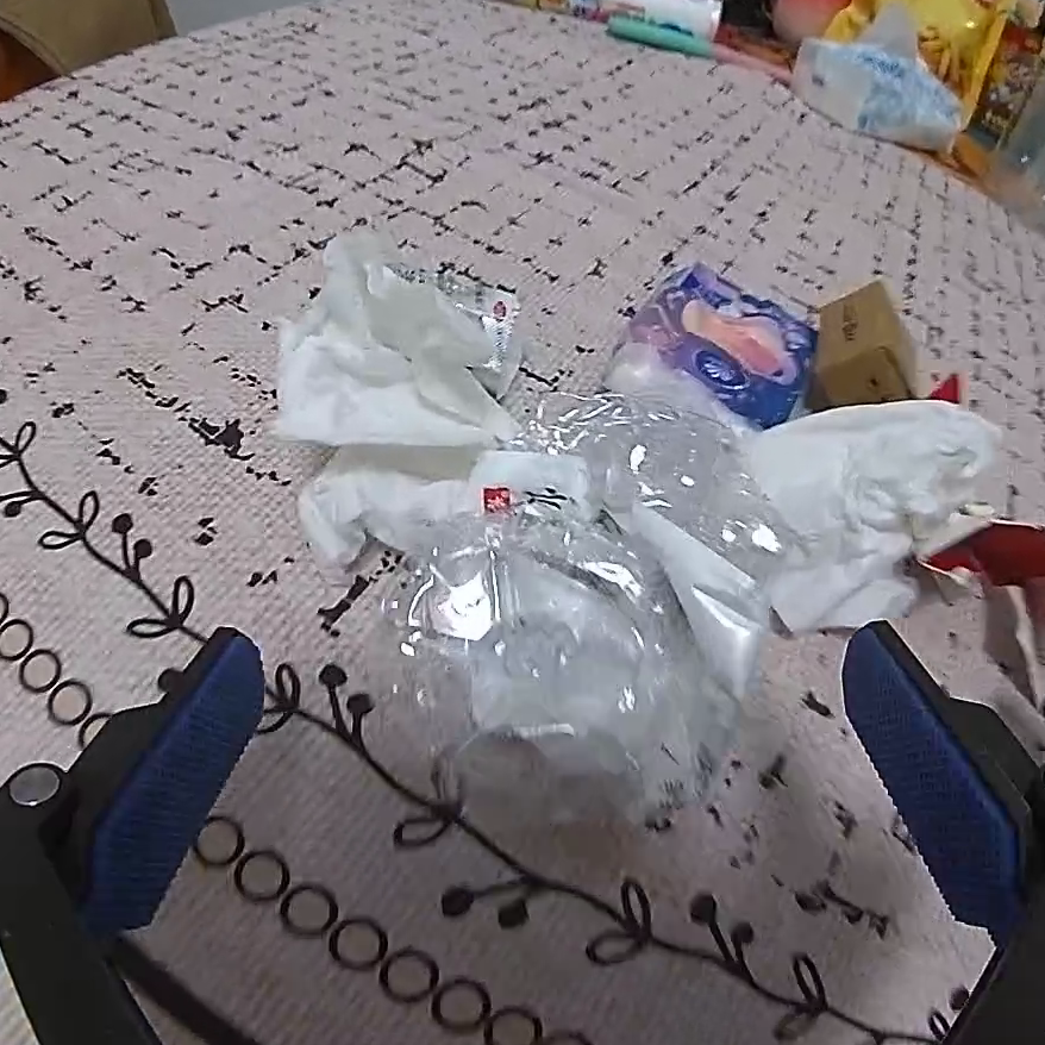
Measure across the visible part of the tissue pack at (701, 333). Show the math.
True size ≈ 5.7 cm
Opposite edges: (645, 304), (804, 385)
Apparent size = sqrt((804 - 645)^2 + (385 - 304)^2) = 178 px
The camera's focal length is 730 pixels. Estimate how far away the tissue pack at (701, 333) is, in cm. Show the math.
Depth = focal length * true size / apparent size = 730 * 5.7 / 178 = 23.4 cm
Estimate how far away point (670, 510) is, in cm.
14.4
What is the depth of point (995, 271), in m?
0.386
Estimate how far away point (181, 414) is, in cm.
18.0
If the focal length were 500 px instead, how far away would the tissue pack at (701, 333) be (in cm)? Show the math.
Depth = focal length * true size / apparent size = 500 * 5.7 / 178 = 16.0 cm
